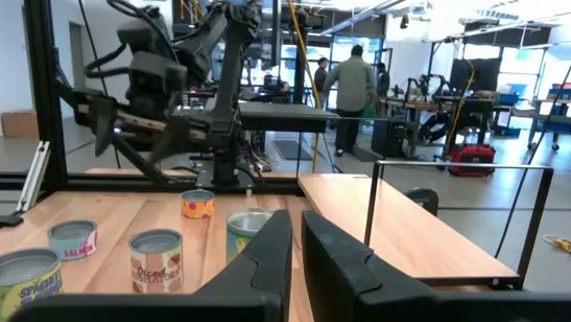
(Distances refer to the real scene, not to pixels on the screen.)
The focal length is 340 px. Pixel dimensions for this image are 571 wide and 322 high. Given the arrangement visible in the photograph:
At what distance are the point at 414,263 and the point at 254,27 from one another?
0.562 m

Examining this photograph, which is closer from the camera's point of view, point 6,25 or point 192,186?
point 192,186

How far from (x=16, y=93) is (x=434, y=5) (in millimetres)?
5913

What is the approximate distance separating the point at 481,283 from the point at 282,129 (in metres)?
0.821

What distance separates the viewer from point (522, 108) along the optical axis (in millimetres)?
4940

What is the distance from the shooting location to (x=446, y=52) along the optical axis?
5011 mm

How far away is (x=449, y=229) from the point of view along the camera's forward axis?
536 mm

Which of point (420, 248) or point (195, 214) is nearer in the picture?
point (420, 248)

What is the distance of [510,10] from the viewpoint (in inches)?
191.66

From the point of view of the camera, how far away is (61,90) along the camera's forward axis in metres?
0.653

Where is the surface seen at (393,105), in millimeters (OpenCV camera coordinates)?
(1391, -725, 4460)

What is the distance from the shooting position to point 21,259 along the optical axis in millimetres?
305

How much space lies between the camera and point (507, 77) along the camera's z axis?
4987mm

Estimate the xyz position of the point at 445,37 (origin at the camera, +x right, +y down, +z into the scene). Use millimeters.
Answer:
(2290, -1778, 4956)

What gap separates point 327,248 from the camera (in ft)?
0.263

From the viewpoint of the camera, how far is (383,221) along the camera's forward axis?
54.7cm

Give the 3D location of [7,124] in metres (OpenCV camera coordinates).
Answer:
(-3.683, -0.479, 4.258)

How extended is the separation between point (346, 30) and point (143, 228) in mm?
5037

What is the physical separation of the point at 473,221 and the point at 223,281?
3296 mm

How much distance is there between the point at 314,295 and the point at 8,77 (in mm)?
5630

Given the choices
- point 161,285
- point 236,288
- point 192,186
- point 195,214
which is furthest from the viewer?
point 192,186

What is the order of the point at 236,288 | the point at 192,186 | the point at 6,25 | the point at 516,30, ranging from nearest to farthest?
1. the point at 236,288
2. the point at 192,186
3. the point at 6,25
4. the point at 516,30

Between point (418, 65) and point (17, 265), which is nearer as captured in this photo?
point (17, 265)
